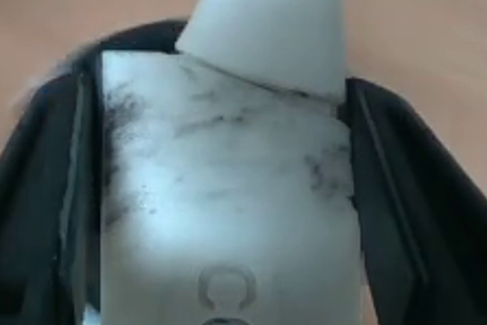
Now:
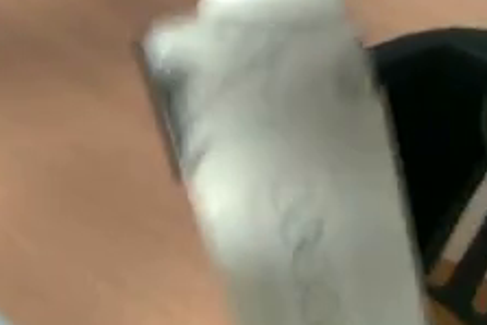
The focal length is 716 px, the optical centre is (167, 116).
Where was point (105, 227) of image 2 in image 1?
out of view
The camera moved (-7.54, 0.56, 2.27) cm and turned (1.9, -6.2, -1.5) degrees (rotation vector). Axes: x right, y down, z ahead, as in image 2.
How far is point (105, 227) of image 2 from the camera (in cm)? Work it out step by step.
In image 1: out of view, so can't triangulate
Depth ≈ 43.9 cm
